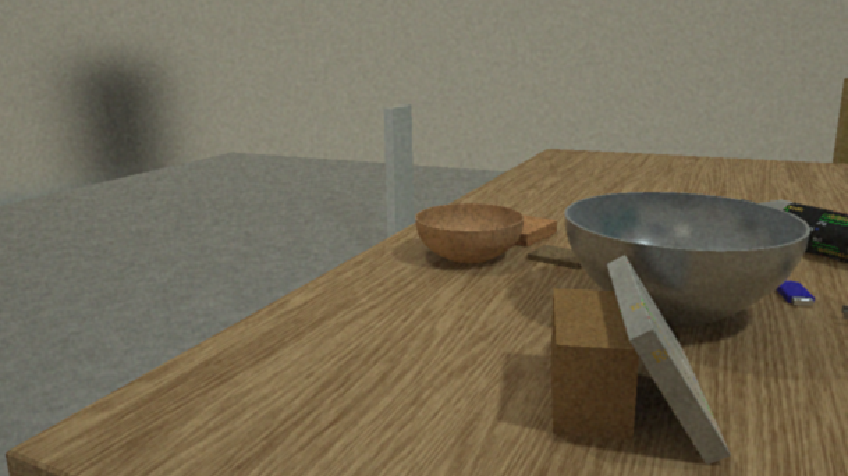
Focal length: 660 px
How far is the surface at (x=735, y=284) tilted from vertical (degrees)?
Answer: 23
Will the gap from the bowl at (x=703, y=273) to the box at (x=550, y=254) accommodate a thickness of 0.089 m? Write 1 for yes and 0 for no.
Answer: 0
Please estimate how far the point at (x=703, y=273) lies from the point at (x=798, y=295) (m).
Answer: 0.164
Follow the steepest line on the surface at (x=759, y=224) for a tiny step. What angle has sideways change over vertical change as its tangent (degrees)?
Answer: 14
